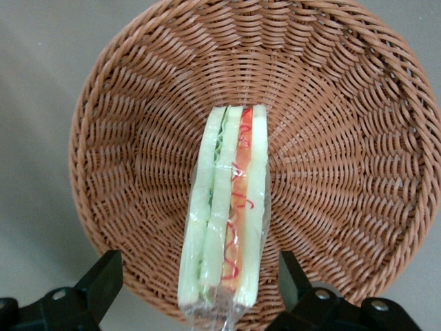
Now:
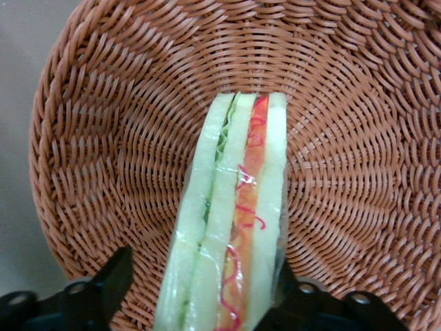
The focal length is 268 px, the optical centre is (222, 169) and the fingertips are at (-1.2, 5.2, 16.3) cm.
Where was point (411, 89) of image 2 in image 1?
[364, 97]
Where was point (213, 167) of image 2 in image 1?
[213, 166]
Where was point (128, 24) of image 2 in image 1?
[141, 59]
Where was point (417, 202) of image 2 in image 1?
[377, 185]
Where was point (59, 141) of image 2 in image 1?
[91, 150]
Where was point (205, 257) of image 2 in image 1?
[211, 229]
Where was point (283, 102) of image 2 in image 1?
[264, 112]
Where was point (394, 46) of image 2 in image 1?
[347, 65]
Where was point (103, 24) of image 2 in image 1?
[122, 60]
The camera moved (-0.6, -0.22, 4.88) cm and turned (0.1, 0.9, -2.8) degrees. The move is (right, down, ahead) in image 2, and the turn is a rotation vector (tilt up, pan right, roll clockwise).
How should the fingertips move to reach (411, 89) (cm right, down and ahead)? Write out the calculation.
Same point in image 1: (364, 97)
Lens distortion: small
Corrected for the turn = (364, 97) rotated by (-0.1, -0.9, 2.8) degrees = (362, 105)
Disparity in x = 362 - 411 = -49 px
Pixels from centre = 362 - 222 = 140 px
Depth = (focal length · move right - pixels from centre · move ahead) / disparity = (268 · (-0.6) - 140 · 4.88) / (-49) = (-160.8 - 683.2) / (-49) = -844 / (-49) = 17.2 cm
Right of the camera ≈ 12.3 cm
Down from the camera ≈ -5.1 cm
Offset = (right, down, depth) - fingertips = (12.3, -5.1, 17.2) - (-1.2, 5.2, 16.3) = (13.5, -10.3, 0.9) cm
Would the fingertips close on that exact spot? no
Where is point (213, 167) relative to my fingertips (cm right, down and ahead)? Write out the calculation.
Same point in image 1: (213, 166)
Lens distortion: small
Corrected for the turn = (213, 166) rotated by (-0.1, -0.9, 2.8) degrees = (209, 166)
Disparity in x = 209 - 213 = -4 px, too small to triangulate
Estimated depth ≈ 14.5 cm
Right of the camera = (x - centre x) · depth / focal length = (213 - 222) · 14.5 / 268 = -0.5 cm
Down from the camera = (y - centre y) · depth / focal length = (167 - 169) · 14.5 / 268 = -0.1 cm
Offset = (right, down, depth) - fingertips = (-0.5, -0.1, 14.5) - (-1.2, 5.2, 16.3) = (0.7, -5.3, -1.8) cm
Would the fingertips close on that exact spot? no
